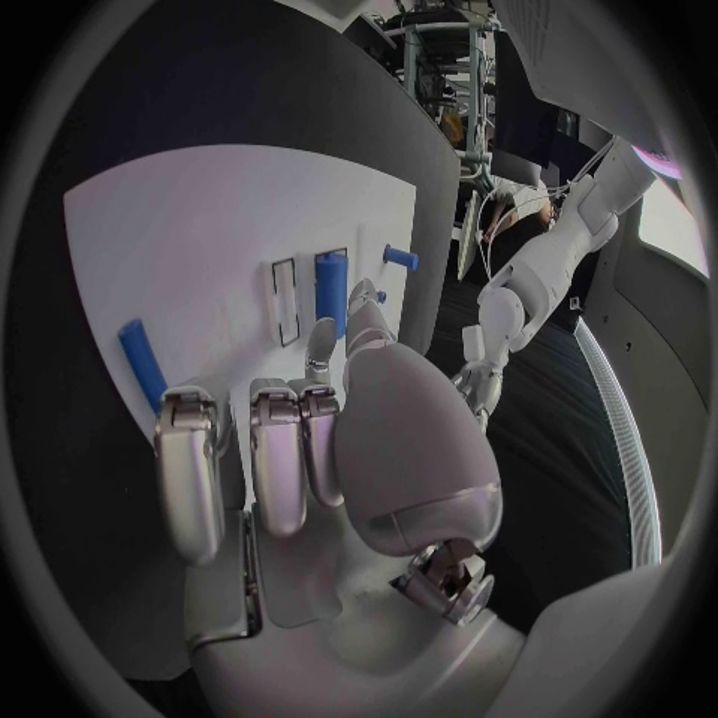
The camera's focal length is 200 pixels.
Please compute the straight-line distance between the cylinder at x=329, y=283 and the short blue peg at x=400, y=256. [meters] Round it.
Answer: 0.12
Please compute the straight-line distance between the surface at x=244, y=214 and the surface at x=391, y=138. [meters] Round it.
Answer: 0.21
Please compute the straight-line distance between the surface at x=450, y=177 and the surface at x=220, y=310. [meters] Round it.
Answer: 0.60
